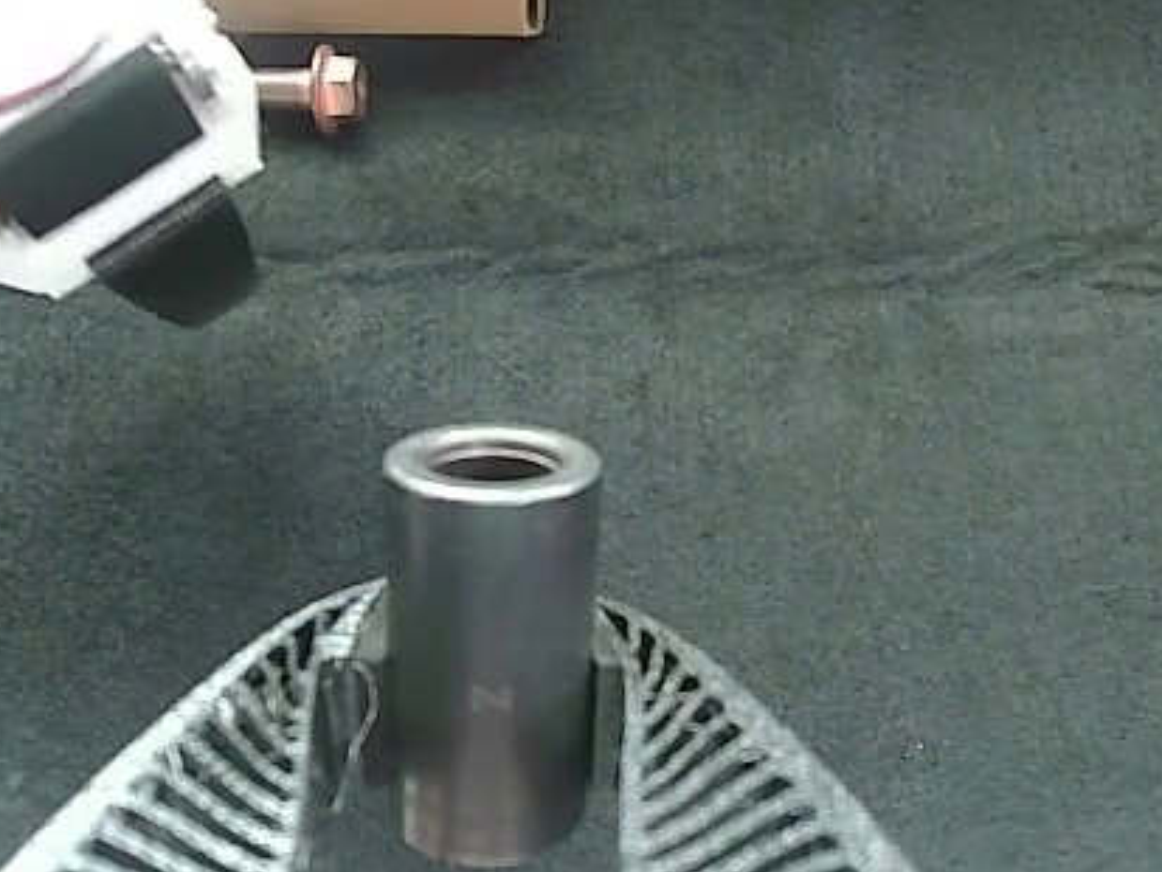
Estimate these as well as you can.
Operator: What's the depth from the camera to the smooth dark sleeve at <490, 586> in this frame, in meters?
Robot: The smooth dark sleeve at <490, 586> sits about 0.114m away.
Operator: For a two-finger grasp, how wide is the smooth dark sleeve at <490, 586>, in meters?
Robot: I'd put it at 0.019m.
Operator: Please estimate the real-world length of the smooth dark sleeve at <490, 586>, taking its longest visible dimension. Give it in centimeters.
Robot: Estimated 4.2cm.
